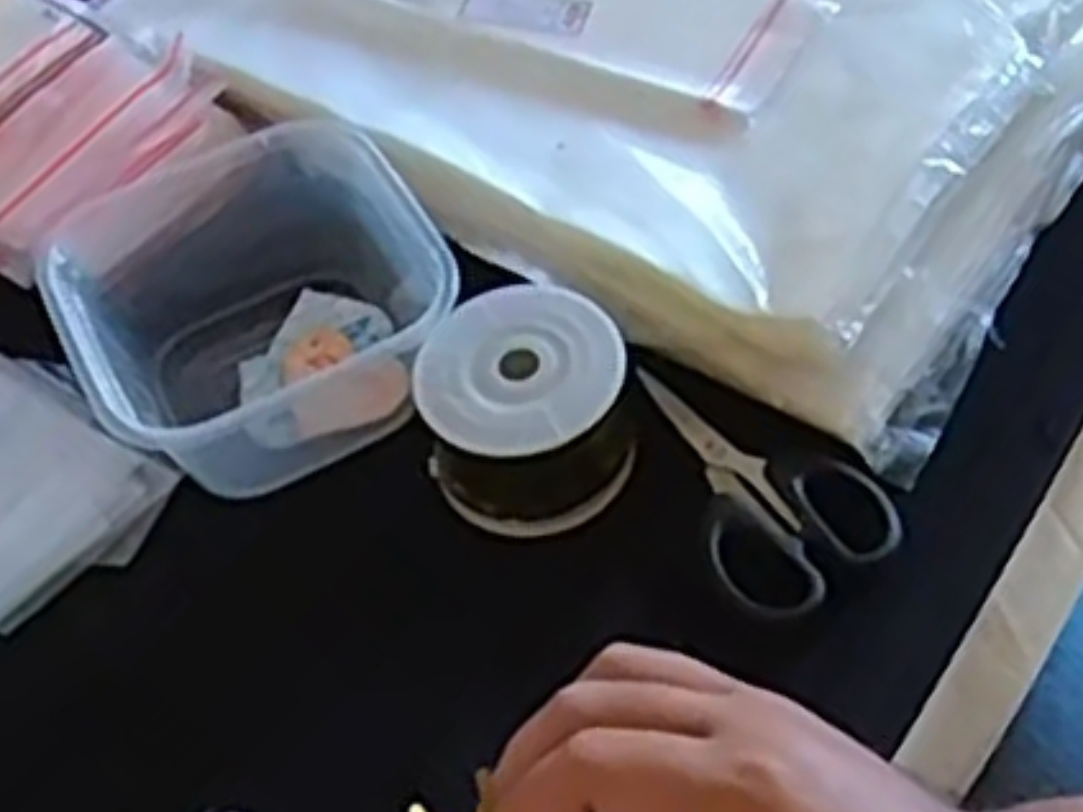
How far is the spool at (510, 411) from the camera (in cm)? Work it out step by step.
Opposite edges: (523, 283), (523, 538)
True size ≈ 8.5 cm
Apparent size = 538 - 283 = 255 px
Focal length ≈ 1540 px
Depth = focal length × true size / apparent size = 1540 × 8.5 / 255 = 51.3 cm
